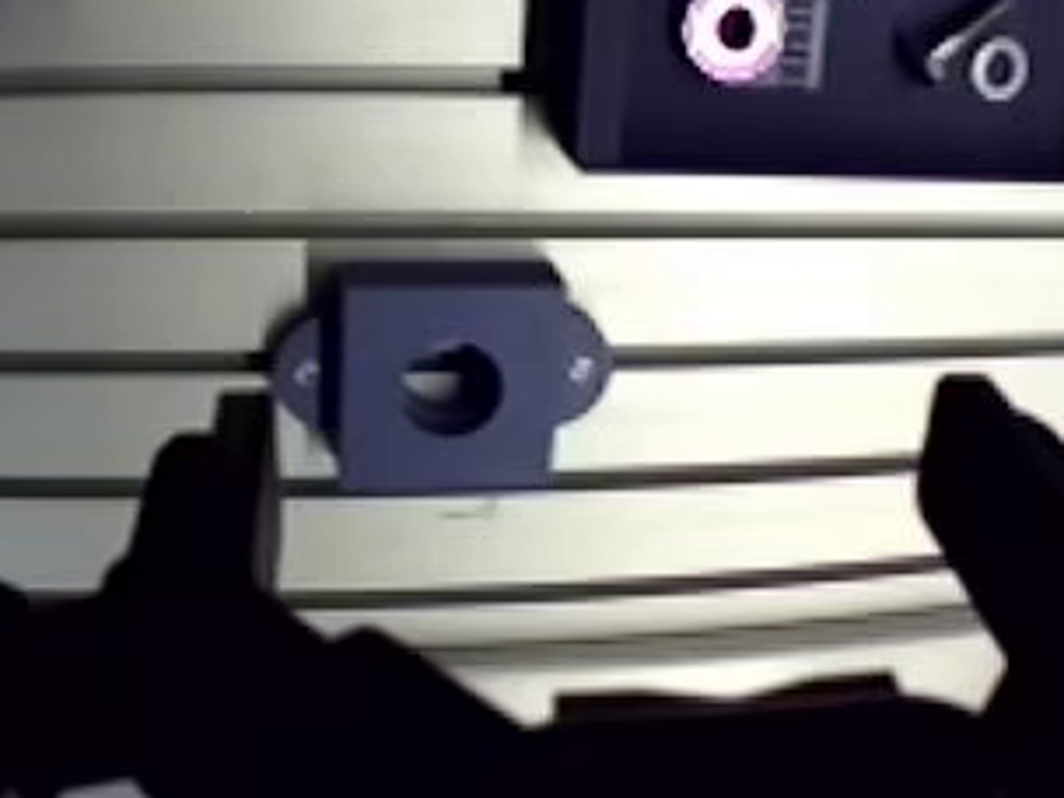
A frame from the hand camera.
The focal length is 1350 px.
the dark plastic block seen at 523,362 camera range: 45.2 cm.
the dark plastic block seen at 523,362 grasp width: 8.0 cm.
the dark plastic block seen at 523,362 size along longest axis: 11.7 cm.
